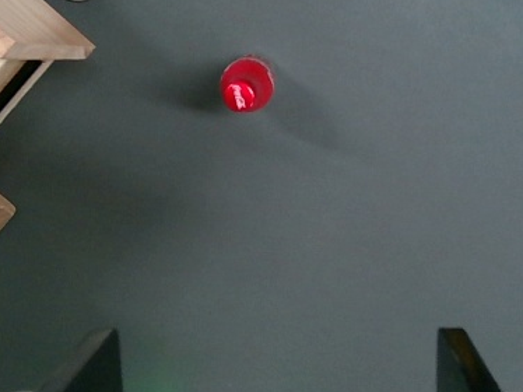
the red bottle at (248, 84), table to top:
18.7 centimeters
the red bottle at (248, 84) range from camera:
46.4 centimeters
